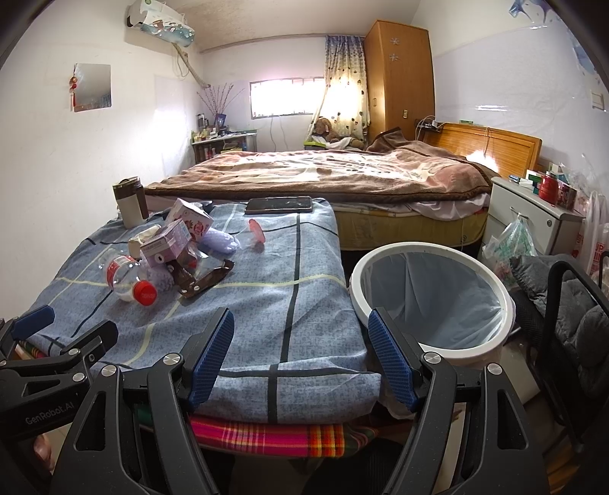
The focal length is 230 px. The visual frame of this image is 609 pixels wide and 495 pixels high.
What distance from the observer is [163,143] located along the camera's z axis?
185.9 centimetres

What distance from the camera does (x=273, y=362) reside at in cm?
20.2

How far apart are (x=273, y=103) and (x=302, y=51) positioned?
32.39 inches

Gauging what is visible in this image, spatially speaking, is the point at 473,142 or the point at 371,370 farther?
the point at 473,142

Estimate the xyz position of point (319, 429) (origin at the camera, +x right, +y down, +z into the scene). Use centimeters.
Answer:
(1.7, 13.4, 14.2)

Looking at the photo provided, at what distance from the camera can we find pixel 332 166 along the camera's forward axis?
1399 mm

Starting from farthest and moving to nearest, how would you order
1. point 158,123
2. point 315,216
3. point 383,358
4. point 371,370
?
point 158,123 → point 315,216 → point 371,370 → point 383,358

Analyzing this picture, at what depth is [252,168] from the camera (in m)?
1.394

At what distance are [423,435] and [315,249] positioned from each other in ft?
1.066

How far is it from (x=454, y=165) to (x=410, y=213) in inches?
20.17

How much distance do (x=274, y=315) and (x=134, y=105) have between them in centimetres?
217.0

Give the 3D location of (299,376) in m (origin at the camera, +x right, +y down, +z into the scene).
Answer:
(0.001, 0.096, 0.165)

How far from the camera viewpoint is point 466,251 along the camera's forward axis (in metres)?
0.897

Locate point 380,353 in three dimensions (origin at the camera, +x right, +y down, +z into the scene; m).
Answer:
(0.038, 0.046, 0.097)

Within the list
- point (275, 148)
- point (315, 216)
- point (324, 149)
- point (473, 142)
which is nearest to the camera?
point (315, 216)

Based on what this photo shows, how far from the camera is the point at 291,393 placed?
0.503 feet

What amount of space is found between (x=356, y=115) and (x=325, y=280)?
2883 millimetres

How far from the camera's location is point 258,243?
40.6 cm

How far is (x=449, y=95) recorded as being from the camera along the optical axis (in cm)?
142.3

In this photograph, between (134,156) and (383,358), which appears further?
(134,156)

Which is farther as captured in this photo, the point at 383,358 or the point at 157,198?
the point at 157,198

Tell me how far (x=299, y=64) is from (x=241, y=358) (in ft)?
10.447

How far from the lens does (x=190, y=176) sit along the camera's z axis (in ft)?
3.837
